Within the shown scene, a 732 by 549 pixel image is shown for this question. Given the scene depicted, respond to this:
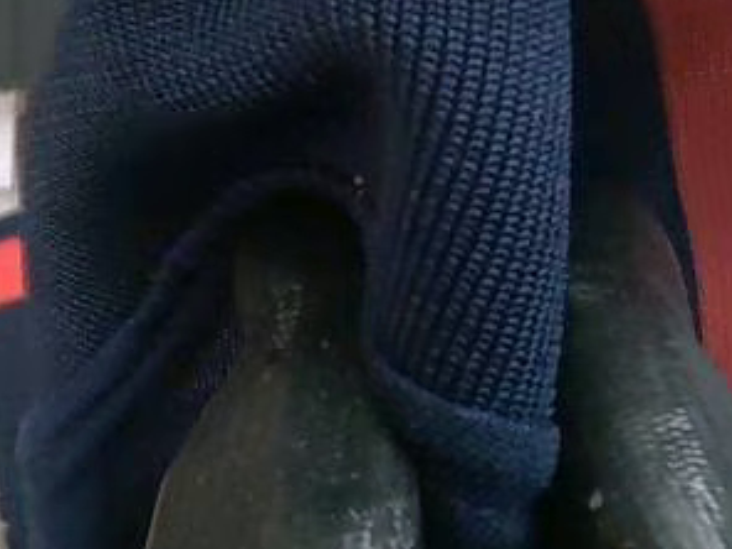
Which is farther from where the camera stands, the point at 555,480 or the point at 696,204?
the point at 696,204

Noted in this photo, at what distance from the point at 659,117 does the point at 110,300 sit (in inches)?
2.04

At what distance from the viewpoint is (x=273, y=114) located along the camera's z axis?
0.073 metres

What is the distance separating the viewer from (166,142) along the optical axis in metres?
0.079

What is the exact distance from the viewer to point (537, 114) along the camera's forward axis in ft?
0.204

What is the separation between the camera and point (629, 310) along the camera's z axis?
0.225ft

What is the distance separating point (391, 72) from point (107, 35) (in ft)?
0.087

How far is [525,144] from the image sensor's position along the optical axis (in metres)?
0.061

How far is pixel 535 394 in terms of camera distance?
0.061 m

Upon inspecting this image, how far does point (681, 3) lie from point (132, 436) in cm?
6.0

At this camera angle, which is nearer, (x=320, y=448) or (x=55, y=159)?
(x=320, y=448)

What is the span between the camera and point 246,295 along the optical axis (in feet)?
0.260

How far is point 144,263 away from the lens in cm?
8.8

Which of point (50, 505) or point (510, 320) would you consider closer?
point (510, 320)

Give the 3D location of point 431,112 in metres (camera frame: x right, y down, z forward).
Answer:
(0.004, -0.010, 0.062)

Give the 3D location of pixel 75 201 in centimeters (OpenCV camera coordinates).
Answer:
(-2.5, -0.6, 8.5)

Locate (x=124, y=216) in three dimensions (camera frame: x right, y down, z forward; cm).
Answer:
(-2.1, -0.5, 8.5)

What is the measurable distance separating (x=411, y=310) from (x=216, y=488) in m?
0.016

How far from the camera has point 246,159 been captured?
3.07 inches

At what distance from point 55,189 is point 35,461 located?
0.027 m
